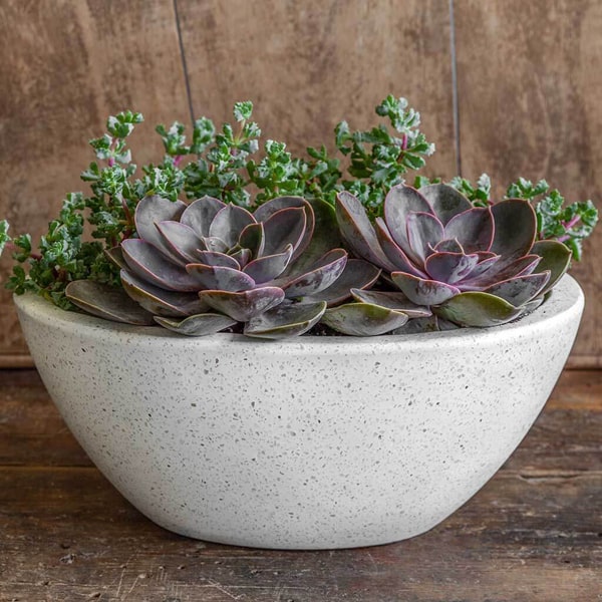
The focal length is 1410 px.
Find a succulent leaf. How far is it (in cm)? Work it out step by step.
Location: (106, 302)
Opposite edges: (66, 287), (153, 321)
Size in pixels = √((153 − 66)² + (321 − 287)²) = 93 px
Actual size ≈ 6.3 cm
Distance = focal length × actual size ÷ size in pixels = 1410 × 6.3 ÷ 93 = 95.5 cm
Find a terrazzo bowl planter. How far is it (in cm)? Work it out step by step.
Location: (300, 420)
Opposite edges: (67, 420), (533, 420)
Size in pixels = 533 − 67 = 466 px
Actual size ≈ 30.8 cm
Distance = focal length × actual size ÷ size in pixels = 1410 × 30.8 ÷ 466 = 93.2 cm
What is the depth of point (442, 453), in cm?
94.5
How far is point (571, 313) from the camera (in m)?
0.95
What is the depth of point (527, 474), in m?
1.13
